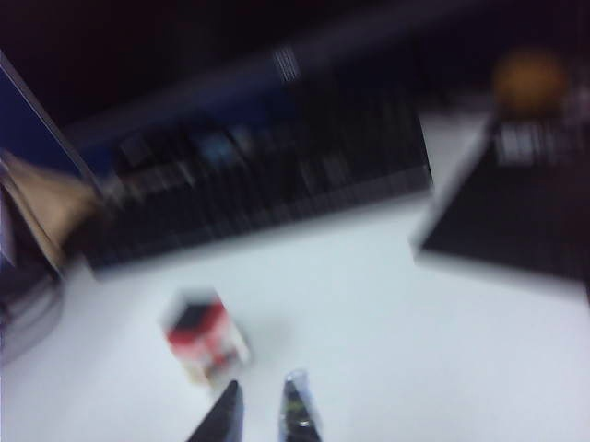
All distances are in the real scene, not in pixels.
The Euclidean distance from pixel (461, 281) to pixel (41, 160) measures 726mm.
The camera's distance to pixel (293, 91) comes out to 559mm.
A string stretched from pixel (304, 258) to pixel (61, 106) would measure 365mm.
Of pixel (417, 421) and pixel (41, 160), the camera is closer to pixel (417, 421).
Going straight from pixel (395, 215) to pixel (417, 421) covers 197mm.
